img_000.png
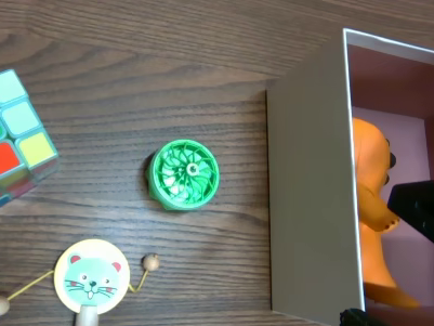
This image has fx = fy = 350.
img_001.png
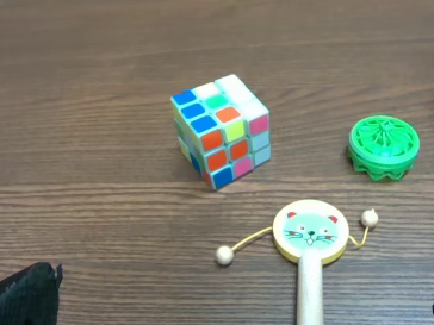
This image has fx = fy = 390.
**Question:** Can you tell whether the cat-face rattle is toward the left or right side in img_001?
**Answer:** Right

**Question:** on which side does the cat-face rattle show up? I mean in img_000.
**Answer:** Left

